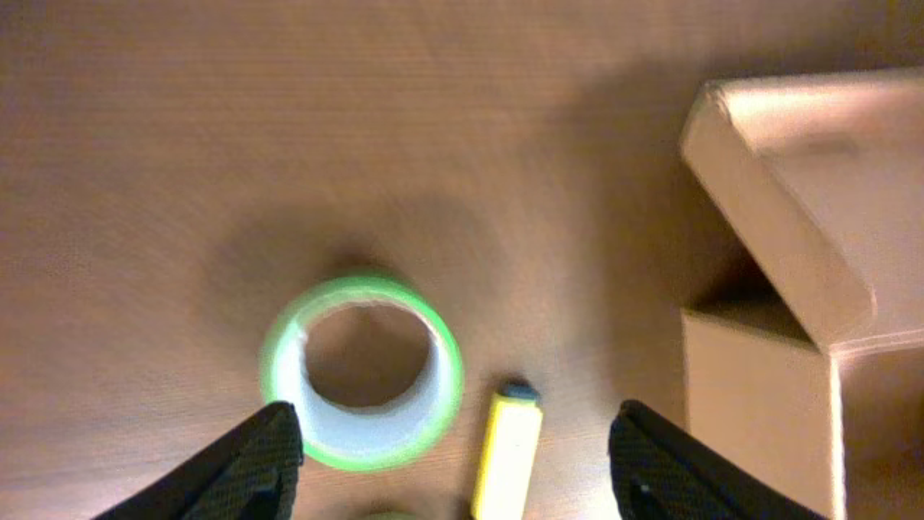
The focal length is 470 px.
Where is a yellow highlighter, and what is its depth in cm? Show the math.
Location: (514, 423)
Opposite edges: (484, 448), (534, 458)
Size in pixels = √((534 - 484)² + (458 - 448)²) = 51 px
True size ≈ 3.0 cm
Distance from the camera = focal length · true size / size in pixels = 470 · 3.0 / 51 = 27.6 cm
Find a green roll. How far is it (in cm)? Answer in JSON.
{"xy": [357, 439], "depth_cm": 23.7}
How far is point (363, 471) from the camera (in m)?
0.273
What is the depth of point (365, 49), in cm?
25.5
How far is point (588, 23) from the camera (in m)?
0.274
